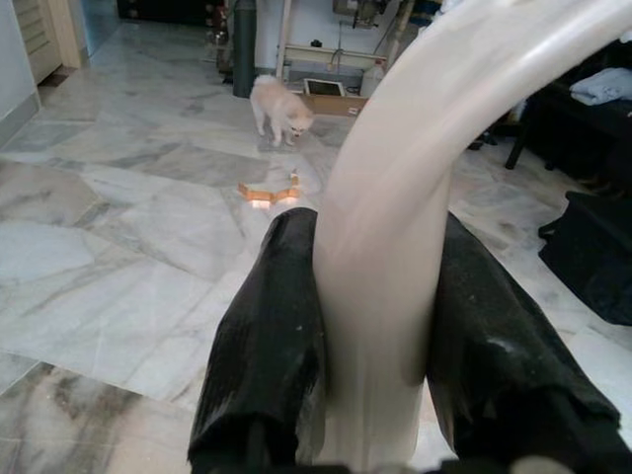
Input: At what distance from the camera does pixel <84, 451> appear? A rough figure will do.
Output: From the viewpoint of this photo, pixel <84, 451> is 69 cm away.
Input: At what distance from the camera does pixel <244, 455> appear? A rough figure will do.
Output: From the viewpoint of this photo, pixel <244, 455> is 7 cm away.
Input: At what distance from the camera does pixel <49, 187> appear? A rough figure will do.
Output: From the viewpoint of this photo, pixel <49, 187> is 128 cm away.
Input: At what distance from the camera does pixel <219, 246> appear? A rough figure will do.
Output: From the viewpoint of this photo, pixel <219, 246> is 116 cm away.
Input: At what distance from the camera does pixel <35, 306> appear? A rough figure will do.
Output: From the viewpoint of this photo, pixel <35, 306> is 90 cm away.
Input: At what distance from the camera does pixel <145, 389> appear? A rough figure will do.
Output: From the viewpoint of this photo, pixel <145, 389> is 79 cm away.
